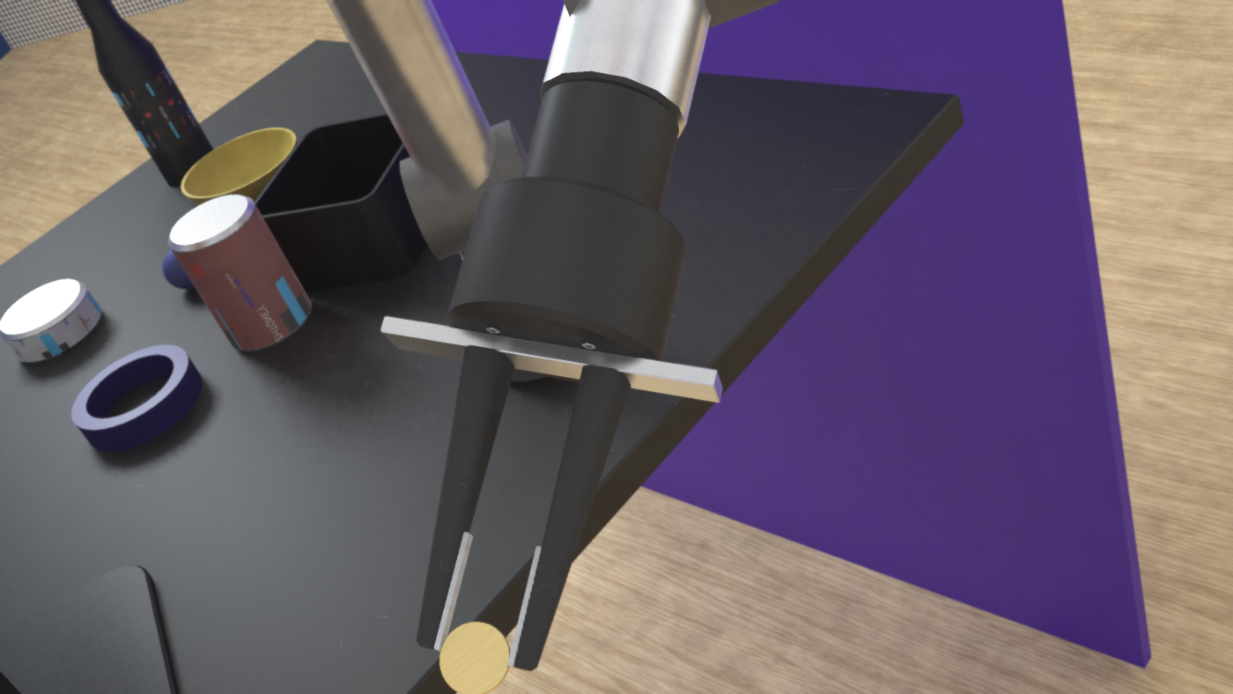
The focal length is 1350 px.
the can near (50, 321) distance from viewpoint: 1.19 metres.
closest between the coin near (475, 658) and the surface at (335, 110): The coin near (475, 658).
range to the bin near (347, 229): 1.10 metres.
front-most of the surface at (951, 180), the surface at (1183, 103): The surface at (951, 180).
